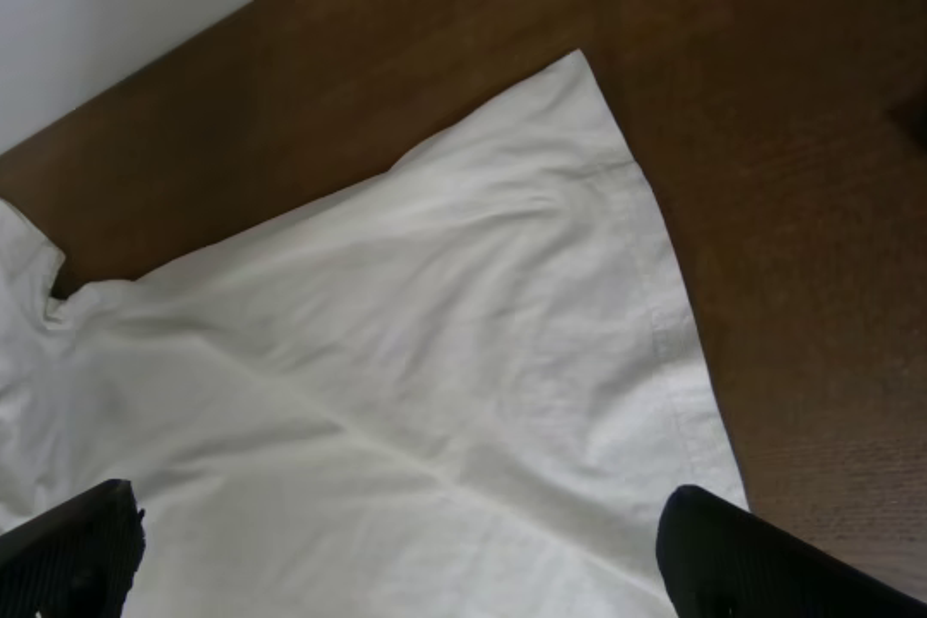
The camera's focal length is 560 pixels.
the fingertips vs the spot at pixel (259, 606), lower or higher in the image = higher
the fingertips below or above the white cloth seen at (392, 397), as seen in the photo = below
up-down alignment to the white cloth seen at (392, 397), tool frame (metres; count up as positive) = -0.119
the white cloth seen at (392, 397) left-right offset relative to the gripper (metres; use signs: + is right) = -0.006
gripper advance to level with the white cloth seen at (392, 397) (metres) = 0.213
